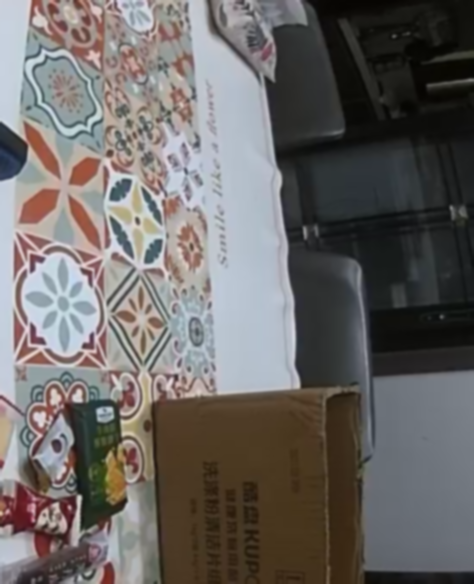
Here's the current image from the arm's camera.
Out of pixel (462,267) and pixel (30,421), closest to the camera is pixel (30,421).
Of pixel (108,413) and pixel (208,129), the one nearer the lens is pixel (108,413).
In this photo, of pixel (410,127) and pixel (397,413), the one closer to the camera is pixel (397,413).
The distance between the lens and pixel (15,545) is 11 inches.
